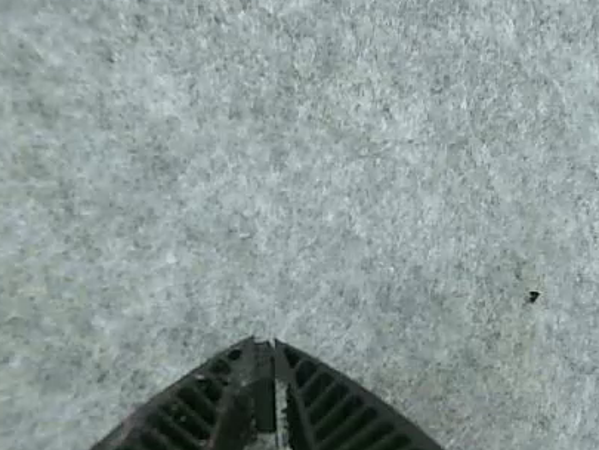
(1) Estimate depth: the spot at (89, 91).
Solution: About 5.0 in.
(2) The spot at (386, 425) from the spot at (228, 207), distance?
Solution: About 2.1 in.
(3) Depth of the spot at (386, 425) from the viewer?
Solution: About 4.1 in.
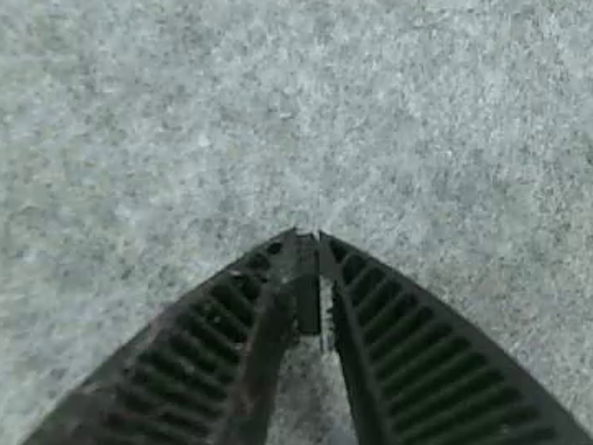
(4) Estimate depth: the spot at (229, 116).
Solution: About 5.1 in.
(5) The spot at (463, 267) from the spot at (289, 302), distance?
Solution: About 1.7 in.
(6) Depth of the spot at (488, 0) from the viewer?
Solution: About 5.7 in.
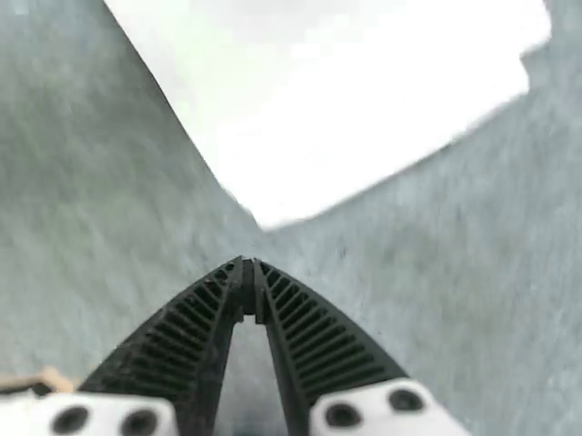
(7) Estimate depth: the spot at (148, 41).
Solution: About 7.3 in.
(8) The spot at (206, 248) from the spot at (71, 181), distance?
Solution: About 2.9 in.
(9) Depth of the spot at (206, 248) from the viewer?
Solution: About 8.6 in.
